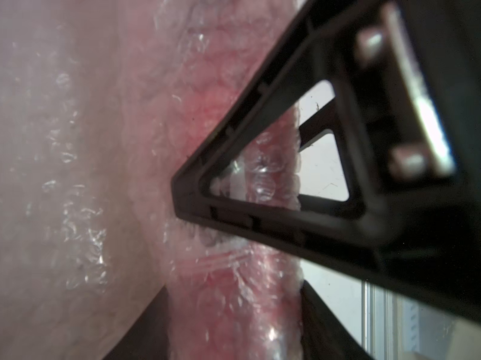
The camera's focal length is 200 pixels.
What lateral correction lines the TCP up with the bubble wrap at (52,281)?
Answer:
Left 74 mm.
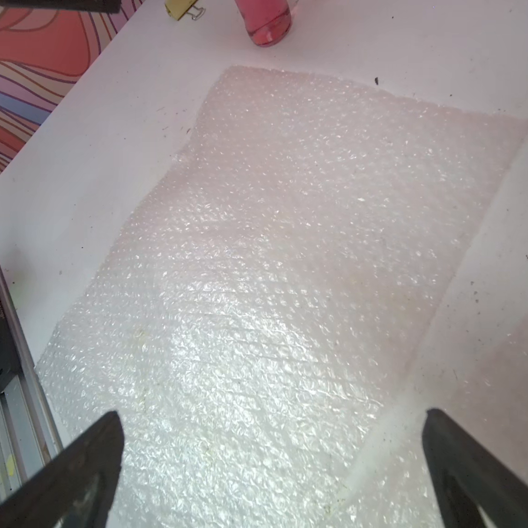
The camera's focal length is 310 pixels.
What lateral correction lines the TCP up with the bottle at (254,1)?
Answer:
Left 28 mm.
